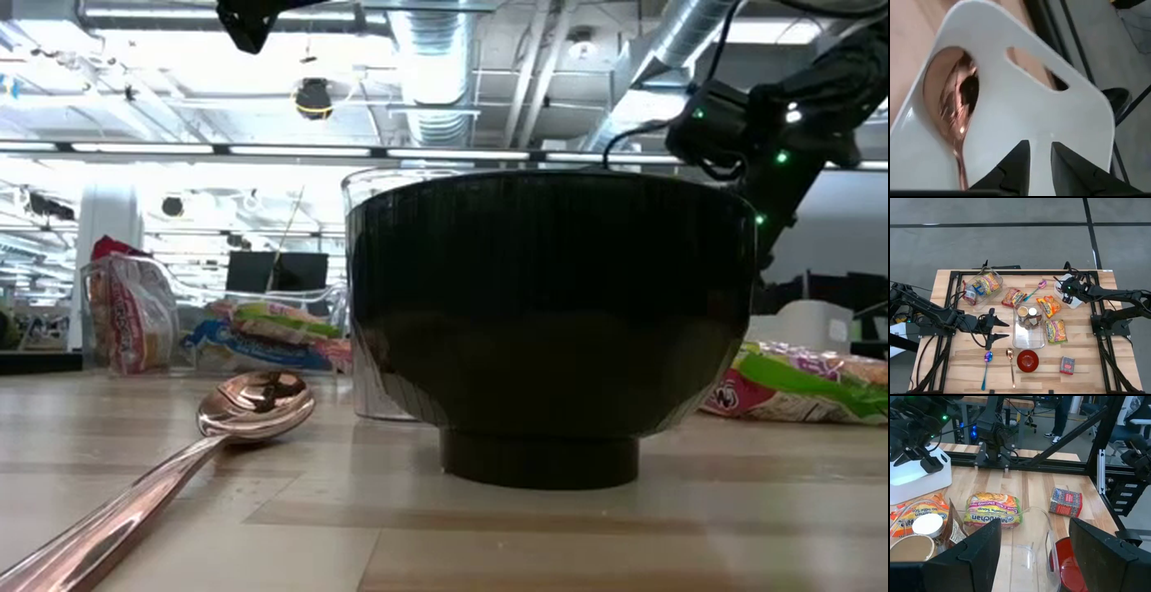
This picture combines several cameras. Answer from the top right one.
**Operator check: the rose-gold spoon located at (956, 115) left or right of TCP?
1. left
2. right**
1

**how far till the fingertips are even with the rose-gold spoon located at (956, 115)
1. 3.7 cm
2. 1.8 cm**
1

